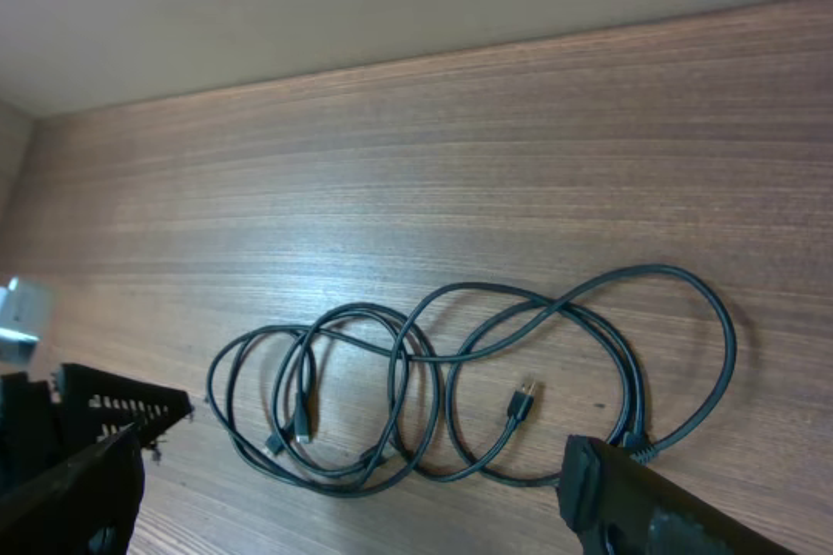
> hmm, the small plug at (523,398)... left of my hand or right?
Right.
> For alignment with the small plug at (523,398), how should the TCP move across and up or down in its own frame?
Right 11.9 cm, down 16.2 cm.
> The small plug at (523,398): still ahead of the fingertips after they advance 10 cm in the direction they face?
Yes.
